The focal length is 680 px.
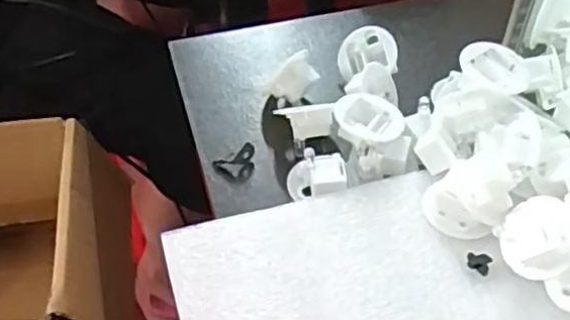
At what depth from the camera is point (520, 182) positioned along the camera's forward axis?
0.29m

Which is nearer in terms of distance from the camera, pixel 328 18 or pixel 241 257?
pixel 241 257

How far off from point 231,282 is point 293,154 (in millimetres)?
86

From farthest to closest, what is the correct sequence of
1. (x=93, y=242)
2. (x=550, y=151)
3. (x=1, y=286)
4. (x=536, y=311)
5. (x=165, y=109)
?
1. (x=165, y=109)
2. (x=1, y=286)
3. (x=93, y=242)
4. (x=550, y=151)
5. (x=536, y=311)

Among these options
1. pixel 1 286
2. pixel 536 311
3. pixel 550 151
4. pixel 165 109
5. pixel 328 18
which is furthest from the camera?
pixel 165 109

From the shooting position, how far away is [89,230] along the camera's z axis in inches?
21.44

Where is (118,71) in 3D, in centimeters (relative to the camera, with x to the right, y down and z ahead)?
(-17.1, -9.2, 70.0)

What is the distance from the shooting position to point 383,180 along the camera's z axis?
30.9cm

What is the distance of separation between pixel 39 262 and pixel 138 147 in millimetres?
170

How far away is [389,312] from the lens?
10.39 inches

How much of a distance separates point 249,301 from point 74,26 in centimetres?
55.8

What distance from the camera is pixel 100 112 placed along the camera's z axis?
71.2 centimetres

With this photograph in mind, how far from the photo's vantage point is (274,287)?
0.27 meters

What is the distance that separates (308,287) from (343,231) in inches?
1.22

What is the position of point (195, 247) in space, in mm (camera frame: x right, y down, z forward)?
(-37, 37, 283)

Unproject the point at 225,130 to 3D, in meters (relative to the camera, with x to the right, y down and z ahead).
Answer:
(-0.030, -0.015, 0.348)

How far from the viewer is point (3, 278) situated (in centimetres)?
64.9

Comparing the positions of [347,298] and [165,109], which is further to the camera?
[165,109]

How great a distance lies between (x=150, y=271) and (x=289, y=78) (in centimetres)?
79.5

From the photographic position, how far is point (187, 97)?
36.3 cm

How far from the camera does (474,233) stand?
0.939 ft

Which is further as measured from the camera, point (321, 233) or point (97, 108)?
point (97, 108)

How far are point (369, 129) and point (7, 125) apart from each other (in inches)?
15.18
